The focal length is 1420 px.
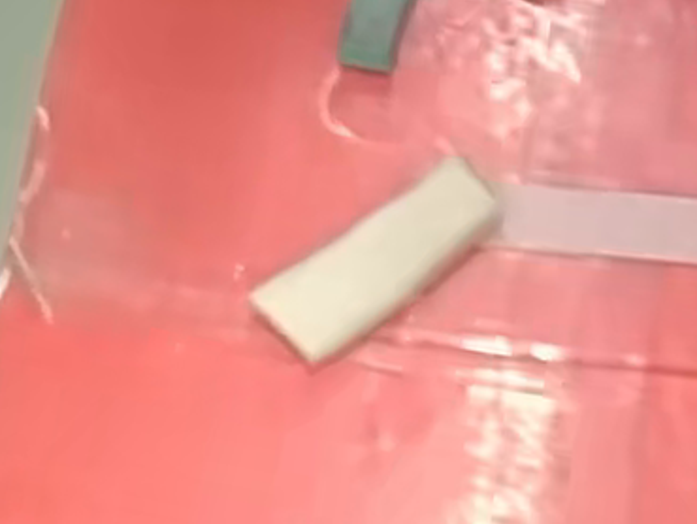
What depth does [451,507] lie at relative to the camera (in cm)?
36.4

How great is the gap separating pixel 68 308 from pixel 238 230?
0.05 metres

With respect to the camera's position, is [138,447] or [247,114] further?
[247,114]

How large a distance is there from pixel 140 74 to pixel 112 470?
12.0 centimetres

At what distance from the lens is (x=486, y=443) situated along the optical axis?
1.211ft

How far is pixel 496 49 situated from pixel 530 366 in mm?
96

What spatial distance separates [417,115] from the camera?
0.41 m

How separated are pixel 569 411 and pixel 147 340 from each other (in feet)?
0.38

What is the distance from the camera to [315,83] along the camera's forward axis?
42.0 cm

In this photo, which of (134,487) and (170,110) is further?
(170,110)

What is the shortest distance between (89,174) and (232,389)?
3.08 inches

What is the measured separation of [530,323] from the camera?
1.248ft

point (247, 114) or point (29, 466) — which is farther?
point (247, 114)

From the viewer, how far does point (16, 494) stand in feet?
1.24

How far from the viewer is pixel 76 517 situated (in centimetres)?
37.4

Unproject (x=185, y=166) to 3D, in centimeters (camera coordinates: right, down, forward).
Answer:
(-4.6, -2.7, 41.5)

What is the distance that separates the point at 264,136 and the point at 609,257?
0.348 feet

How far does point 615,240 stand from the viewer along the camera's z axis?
38.7 cm

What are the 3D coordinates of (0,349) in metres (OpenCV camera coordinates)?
(-0.094, 0.024, 0.396)

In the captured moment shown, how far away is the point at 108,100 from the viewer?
0.42m

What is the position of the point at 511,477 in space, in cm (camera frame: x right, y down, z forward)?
(4.2, 5.6, 36.5)
